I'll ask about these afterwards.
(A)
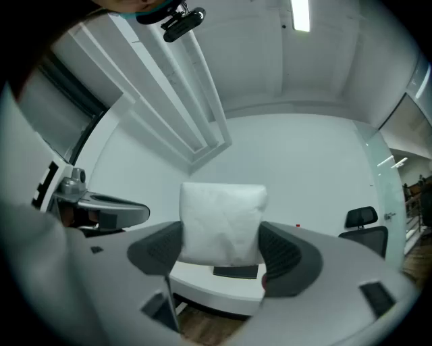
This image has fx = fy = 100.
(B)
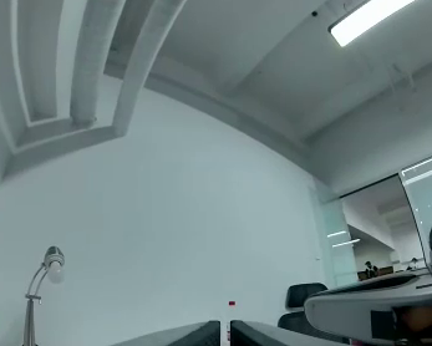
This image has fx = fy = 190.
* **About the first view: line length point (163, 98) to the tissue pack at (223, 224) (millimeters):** 1122
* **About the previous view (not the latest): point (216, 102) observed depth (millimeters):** 760
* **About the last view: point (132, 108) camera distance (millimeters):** 967
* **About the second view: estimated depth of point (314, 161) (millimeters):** 3121
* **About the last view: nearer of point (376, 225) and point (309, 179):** point (309, 179)
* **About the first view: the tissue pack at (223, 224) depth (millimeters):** 78
